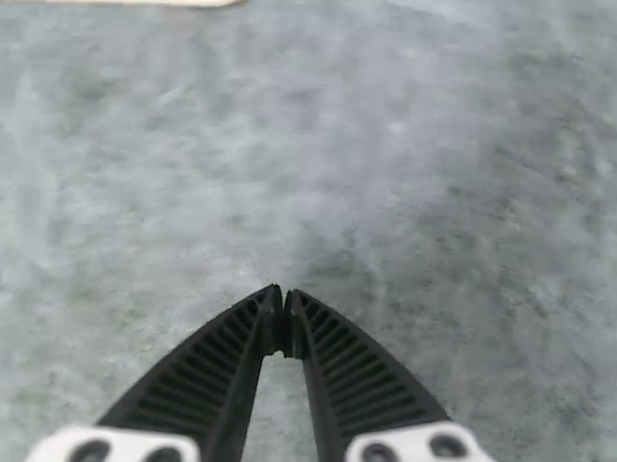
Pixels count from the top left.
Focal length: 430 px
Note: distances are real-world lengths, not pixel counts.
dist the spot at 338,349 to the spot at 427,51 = 10.7 cm
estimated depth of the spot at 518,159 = 14.6 cm
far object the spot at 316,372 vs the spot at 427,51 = The spot at 427,51
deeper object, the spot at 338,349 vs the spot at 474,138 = The spot at 474,138
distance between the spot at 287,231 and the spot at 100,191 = 6.5 cm
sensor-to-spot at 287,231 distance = 14.5 cm
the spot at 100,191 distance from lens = 14.8 cm
